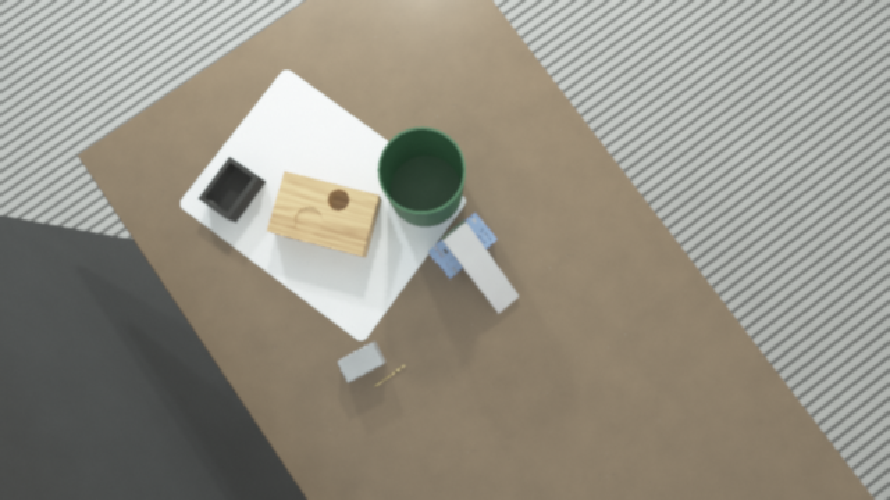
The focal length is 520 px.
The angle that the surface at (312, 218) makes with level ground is 1 degree.
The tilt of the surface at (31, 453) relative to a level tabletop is 90 degrees.
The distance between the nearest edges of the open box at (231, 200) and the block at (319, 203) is 1.6 in.
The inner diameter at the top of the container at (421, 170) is 5.1 in.
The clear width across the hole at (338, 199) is 1.5 in.
